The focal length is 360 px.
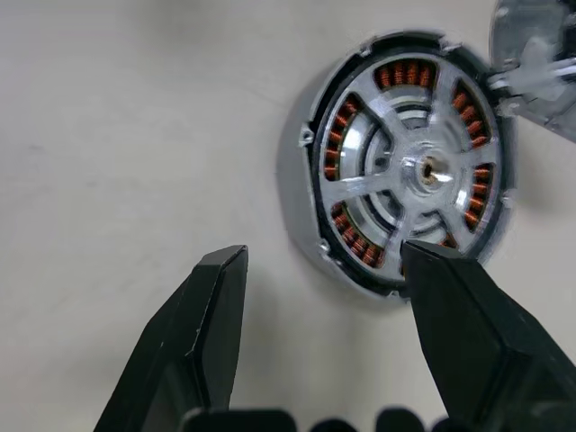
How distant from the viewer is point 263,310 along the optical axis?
13.7 cm

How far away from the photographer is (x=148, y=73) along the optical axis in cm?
12.4

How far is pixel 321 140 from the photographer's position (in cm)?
12.0

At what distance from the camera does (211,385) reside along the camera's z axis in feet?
0.216

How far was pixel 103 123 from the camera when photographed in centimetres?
11.9

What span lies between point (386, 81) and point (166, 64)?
3.13 inches

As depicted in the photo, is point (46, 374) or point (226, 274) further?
point (46, 374)

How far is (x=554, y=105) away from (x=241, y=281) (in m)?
0.133

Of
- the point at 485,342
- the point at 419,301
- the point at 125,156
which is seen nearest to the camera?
the point at 485,342

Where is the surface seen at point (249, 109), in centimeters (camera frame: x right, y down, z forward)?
(-1.3, -4.2, 13.8)

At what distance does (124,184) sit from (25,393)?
7.3 cm

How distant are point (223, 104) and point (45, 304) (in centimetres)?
9.2

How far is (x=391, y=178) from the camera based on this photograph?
131 millimetres

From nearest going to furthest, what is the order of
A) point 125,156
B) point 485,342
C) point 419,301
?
1. point 485,342
2. point 419,301
3. point 125,156

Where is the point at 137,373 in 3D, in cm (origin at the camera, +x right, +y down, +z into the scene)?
(-2.4, 2.6, 5.9)

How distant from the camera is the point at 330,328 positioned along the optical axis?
0.144 meters

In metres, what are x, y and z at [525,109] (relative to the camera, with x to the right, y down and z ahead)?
(0.093, -0.041, 0.135)

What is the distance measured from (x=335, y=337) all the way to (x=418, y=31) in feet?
0.400

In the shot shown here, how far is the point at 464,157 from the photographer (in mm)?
140

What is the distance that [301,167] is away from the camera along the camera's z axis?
12.4 centimetres

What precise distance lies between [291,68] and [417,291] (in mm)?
100

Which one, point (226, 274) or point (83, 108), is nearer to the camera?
point (226, 274)

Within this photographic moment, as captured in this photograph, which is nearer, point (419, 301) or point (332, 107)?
point (419, 301)
